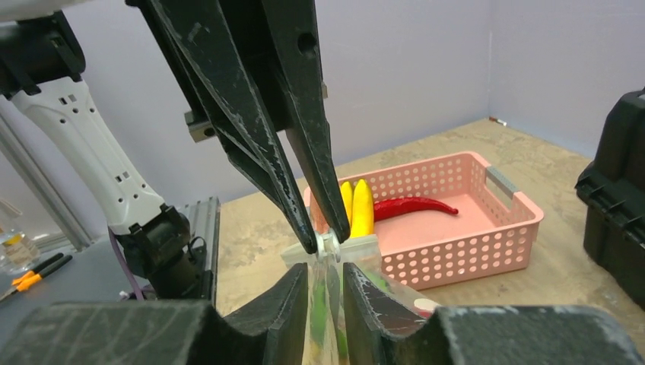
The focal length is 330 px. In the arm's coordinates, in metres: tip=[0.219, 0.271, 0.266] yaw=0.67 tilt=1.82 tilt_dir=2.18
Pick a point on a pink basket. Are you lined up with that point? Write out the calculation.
Pink basket: at (442, 249)
Where the gripper would land if lowered straight down: (322, 267)
Error right in the picture ≈ 0.108 m
Error up in the picture ≈ 0.200 m
Picture right, in the arm's axes = (cos(yaw), sin(yaw)) = (cos(0.67), sin(0.67)) = (0.784, 0.621)
Picture up, in the arm's axes = (-sin(yaw), cos(yaw)) = (-0.621, 0.784)
Move = error right × picture right + error up × picture up = 0.108 × (0.784, 0.621) + 0.200 × (-0.621, 0.784) = (-0.040, 0.224) m
Target = tip + move = (0.219, 0.271) + (-0.040, 0.224) = (0.179, 0.495) m
Length of the move = √((-0.040)² + 0.224²) = 0.228 m
Lined up (within 0.02 m)? 0.228 ≥ 0.02, so no
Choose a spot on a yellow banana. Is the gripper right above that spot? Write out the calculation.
Yellow banana: at (363, 203)
Where the gripper would land if lowered straight down: (322, 267)
Error right in the picture ≈ 0.029 m
Error up in the picture ≈ 0.347 m
Picture right, in the arm's axes = (cos(yaw), sin(yaw)) = (cos(0.67), sin(0.67)) = (0.784, 0.621)
Picture up, in the arm's axes = (-sin(yaw), cos(yaw)) = (-0.621, 0.784)
Move = error right × picture right + error up × picture up = 0.029 × (0.784, 0.621) + 0.347 × (-0.621, 0.784) = (-0.193, 0.290) m
Target = tip + move = (0.219, 0.271) + (-0.193, 0.290) = (0.026, 0.561) m
Length of the move = √((-0.193)² + 0.290²) = 0.348 m
Lined up (within 0.02 m)? 0.348 ≥ 0.02, so no
